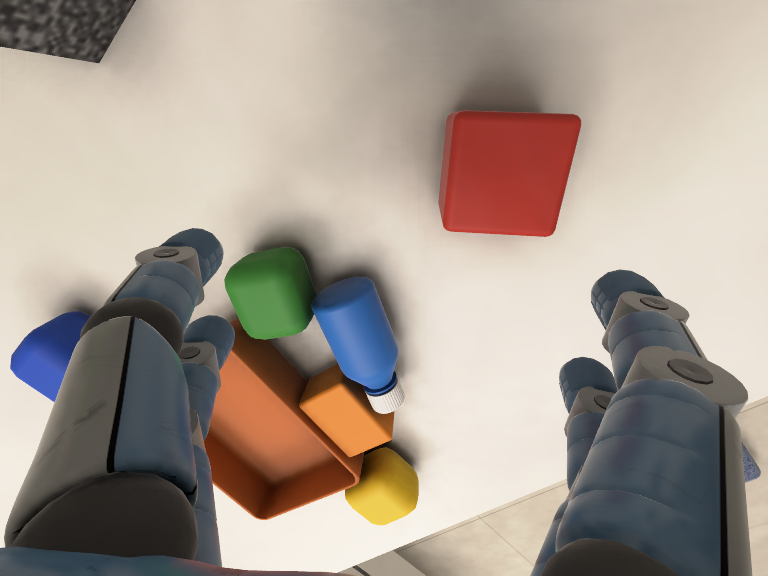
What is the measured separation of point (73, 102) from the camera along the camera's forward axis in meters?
0.20

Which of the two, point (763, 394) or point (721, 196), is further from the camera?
point (763, 394)

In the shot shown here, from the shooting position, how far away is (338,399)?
0.24m

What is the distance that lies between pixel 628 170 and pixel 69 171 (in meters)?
0.32

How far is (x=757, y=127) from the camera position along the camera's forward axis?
0.569 ft

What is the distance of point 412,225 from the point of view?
0.691 feet

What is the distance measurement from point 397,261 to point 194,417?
0.485 ft

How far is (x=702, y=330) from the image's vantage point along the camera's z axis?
0.22 m

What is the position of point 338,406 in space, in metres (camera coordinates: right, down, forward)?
(-0.031, 0.080, 0.238)

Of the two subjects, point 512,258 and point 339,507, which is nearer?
point 512,258

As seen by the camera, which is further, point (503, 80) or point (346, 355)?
point (346, 355)

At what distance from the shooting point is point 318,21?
0.17 m

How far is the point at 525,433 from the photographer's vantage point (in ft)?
0.90

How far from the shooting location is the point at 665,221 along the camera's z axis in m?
0.20

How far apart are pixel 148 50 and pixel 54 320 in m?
0.18

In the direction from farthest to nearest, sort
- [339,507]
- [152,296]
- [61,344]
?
1. [339,507]
2. [61,344]
3. [152,296]

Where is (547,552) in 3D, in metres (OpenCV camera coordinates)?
(0.035, 0.057, 0.076)

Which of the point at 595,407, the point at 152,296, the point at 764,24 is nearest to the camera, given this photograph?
the point at 152,296

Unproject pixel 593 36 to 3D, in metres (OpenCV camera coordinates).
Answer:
(0.097, -0.117, 0.164)

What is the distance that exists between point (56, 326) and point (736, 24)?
1.336 ft

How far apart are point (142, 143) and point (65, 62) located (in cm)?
5.1

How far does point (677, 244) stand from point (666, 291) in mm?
30

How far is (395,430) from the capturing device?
0.933 ft
